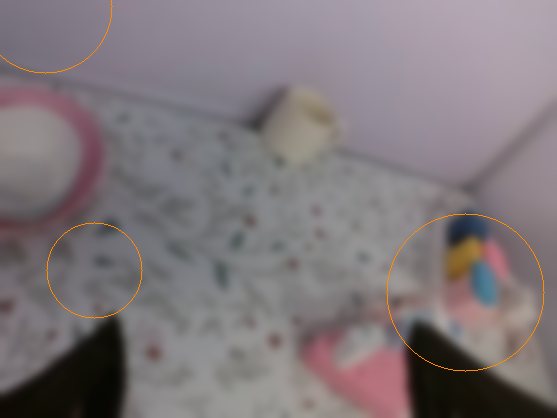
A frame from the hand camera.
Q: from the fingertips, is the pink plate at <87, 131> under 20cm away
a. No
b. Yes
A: a
